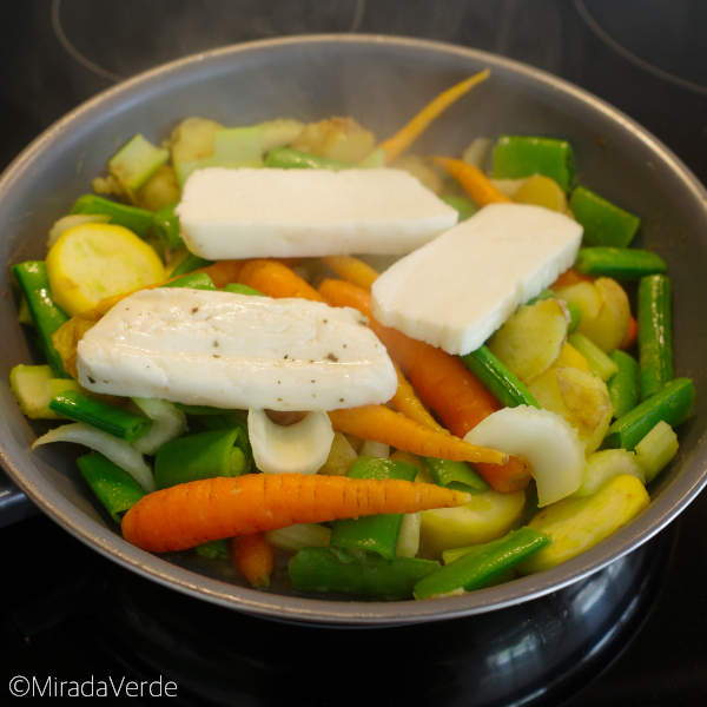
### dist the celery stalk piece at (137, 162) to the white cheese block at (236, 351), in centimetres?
13.3 cm

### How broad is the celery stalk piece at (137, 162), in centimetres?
1.7 cm

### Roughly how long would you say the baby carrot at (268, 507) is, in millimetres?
106 mm

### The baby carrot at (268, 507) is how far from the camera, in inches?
12.3 in

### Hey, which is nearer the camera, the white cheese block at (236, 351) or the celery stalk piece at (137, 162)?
the white cheese block

